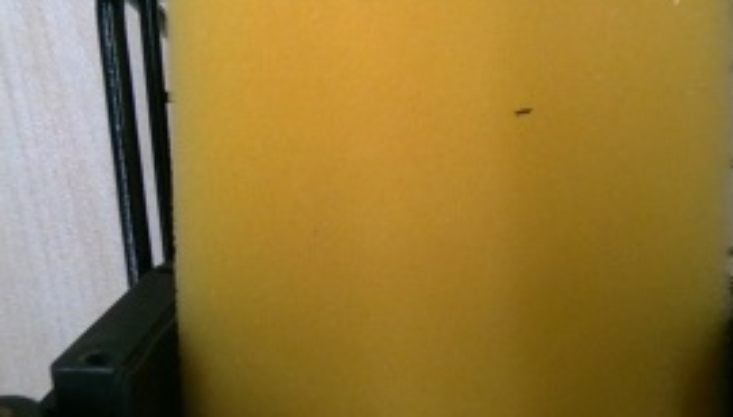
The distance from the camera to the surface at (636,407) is 6.3 cm.
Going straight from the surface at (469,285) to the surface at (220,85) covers 3.3 cm.
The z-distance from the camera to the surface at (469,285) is 6.0 cm.
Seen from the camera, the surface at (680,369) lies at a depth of 6.5 cm.
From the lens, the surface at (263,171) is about 6.1 cm away.
